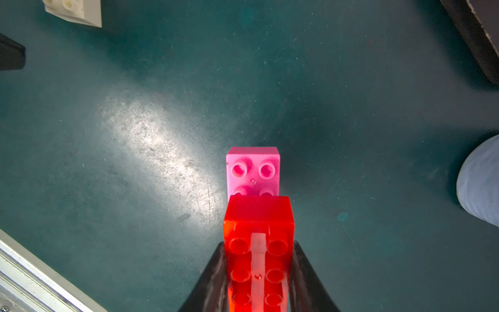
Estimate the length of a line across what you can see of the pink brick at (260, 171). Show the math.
Physical span ≈ 3.1 cm
Edge pixels: (226, 173), (279, 171)
Span in the image = √((279 − 226)² + (173 − 171)²) = 53 px
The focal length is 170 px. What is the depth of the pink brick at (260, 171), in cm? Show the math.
Distance = focal length × physical span / span in the image = 170 × 3.1 / 53 = 9.9 cm
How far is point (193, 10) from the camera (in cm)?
17.5
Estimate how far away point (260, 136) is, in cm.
20.2
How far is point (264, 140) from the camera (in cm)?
20.3
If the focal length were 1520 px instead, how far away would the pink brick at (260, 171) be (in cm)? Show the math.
Distance = focal length × physical span / span in the image = 1520 × 3.1 / 53 = 88.9 cm
